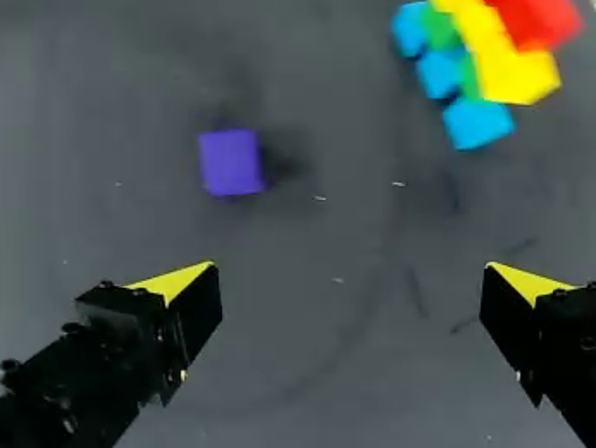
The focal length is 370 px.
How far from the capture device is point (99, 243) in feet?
0.676

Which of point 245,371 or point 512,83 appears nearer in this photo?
point 512,83

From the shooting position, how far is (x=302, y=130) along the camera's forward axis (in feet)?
0.718

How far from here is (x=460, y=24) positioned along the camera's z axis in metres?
0.168

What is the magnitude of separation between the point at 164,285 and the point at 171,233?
0.121 metres

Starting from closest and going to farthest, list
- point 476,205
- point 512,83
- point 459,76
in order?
point 512,83 → point 459,76 → point 476,205

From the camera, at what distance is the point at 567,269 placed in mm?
221

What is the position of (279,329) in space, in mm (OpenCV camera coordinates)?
(-12, 63, 208)

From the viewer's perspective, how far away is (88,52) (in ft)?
0.705

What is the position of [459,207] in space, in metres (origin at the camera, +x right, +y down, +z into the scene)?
(0.103, -0.008, 0.220)

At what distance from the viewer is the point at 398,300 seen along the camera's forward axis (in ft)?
0.699

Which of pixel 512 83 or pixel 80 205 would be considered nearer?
pixel 512 83

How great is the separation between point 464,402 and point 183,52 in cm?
30.2

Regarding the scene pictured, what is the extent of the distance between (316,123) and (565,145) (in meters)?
0.202

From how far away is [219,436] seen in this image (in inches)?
7.90

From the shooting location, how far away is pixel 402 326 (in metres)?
0.212

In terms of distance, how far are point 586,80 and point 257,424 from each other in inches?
15.13

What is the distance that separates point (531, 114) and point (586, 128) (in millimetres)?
67

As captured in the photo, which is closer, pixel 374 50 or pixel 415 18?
pixel 415 18

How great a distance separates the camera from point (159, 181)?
211 mm

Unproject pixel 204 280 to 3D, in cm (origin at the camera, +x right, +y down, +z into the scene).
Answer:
(-2.8, 1.7, 10.6)

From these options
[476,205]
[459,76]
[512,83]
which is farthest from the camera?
[476,205]
